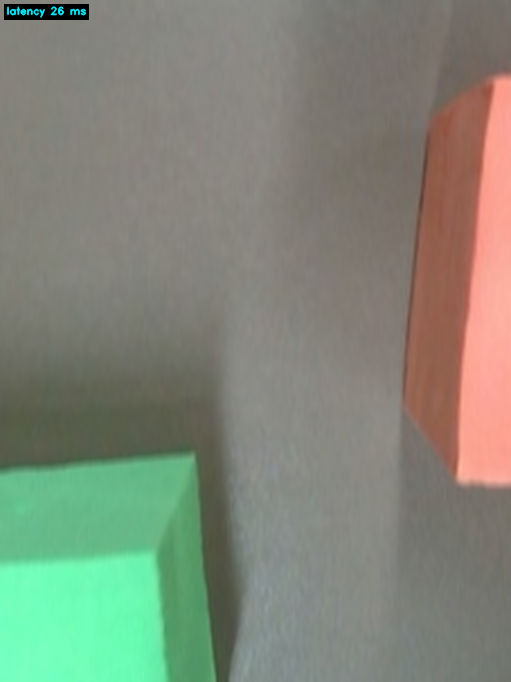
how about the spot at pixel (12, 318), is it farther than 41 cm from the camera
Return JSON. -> {"answer": false}
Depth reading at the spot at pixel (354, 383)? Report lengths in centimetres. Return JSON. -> {"answer_cm": 19.2}
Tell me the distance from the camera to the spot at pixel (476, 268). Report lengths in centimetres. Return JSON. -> {"answer_cm": 12.8}
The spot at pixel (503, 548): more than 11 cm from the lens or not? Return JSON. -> {"answer": true}
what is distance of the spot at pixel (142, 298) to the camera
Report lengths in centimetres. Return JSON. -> {"answer_cm": 19.1}
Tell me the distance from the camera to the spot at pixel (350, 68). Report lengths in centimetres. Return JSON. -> {"answer_cm": 18.4}
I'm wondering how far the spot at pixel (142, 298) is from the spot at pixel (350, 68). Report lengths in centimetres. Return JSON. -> {"answer_cm": 6.7}
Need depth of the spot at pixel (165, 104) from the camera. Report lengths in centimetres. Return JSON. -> {"answer_cm": 18.6}
